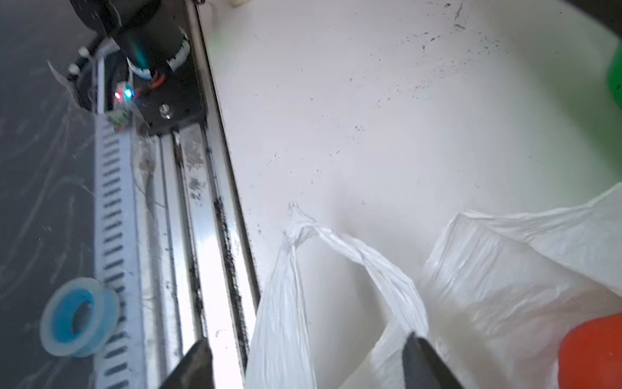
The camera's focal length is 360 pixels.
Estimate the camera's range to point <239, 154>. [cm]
Its depth is about 33.7 cm.
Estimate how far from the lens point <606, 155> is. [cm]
Maybe 28.4 cm.
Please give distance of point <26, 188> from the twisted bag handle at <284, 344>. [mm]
Around 328 mm.
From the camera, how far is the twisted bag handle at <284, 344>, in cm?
The twisted bag handle at <284, 344> sits about 18.8 cm away.
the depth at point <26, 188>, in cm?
Its depth is about 35.8 cm.
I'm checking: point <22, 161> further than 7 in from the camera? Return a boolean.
True
